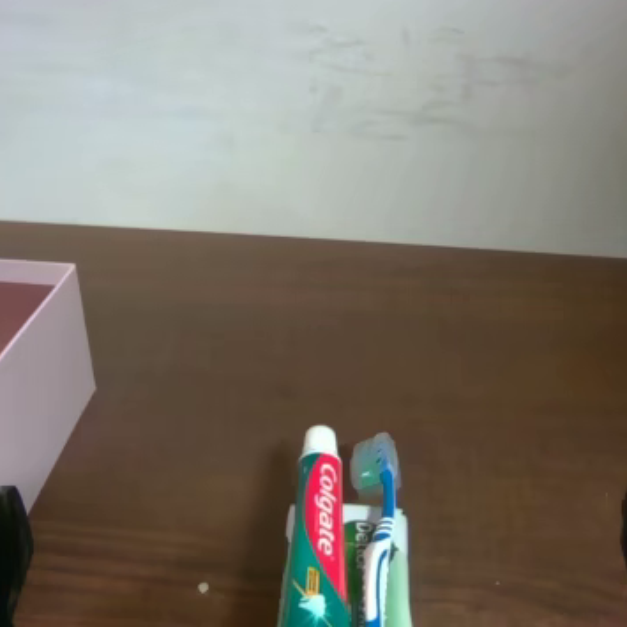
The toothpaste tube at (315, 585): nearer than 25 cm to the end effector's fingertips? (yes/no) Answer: Yes
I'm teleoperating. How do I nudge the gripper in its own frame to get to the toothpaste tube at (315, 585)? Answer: 0.4 cm to the right, 11.5 cm down, 8.2 cm forward
